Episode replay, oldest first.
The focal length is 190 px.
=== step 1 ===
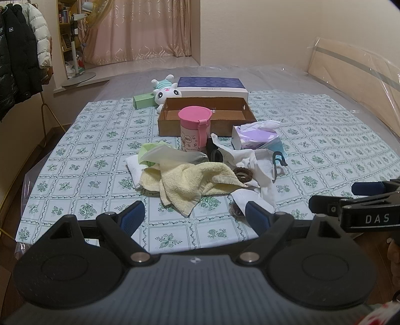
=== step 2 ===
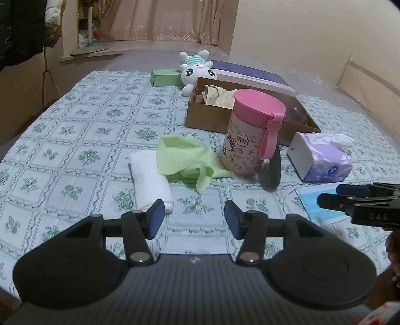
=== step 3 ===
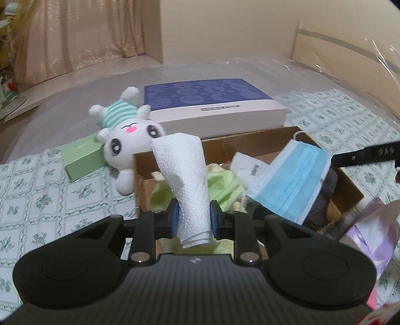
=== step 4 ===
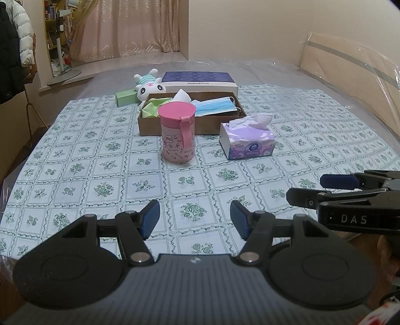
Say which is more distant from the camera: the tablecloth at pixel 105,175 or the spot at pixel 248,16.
The spot at pixel 248,16 is the more distant one.
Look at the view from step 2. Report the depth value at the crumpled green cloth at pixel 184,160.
Estimated at 12.5 inches.
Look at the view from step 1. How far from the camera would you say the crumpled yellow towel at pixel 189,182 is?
Estimated at 16.5 inches.
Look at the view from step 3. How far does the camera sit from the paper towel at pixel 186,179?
Close to 5.5 inches.
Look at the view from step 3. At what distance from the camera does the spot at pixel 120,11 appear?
Maybe 47.6 inches.
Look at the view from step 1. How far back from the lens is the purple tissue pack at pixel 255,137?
Close to 20.6 inches.
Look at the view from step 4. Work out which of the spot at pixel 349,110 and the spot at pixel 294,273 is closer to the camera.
That's the spot at pixel 294,273.
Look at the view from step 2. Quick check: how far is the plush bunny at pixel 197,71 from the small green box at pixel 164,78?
Somewhere around 4.9 inches.
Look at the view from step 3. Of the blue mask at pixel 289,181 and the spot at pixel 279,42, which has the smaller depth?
The blue mask at pixel 289,181, I think.
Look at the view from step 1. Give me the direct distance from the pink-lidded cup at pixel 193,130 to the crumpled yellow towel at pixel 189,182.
Best guess: 5.8 inches.
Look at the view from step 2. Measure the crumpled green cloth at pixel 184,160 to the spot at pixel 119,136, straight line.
Somewhere around 6.4 inches.
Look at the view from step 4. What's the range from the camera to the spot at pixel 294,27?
Somewhere near 53.0 inches.
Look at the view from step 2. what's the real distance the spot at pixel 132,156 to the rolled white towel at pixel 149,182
I'd say 2.6 inches.
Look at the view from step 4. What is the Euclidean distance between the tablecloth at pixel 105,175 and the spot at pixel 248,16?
It's about 67.1 inches.
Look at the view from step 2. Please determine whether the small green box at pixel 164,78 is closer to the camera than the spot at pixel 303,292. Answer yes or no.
No
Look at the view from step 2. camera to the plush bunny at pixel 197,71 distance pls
Depth: 22.0 inches.
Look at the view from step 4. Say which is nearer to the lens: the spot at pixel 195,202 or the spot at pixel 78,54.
Going with the spot at pixel 195,202.
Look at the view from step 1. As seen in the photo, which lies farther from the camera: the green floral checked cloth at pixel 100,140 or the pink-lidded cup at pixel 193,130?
I'd go with the green floral checked cloth.
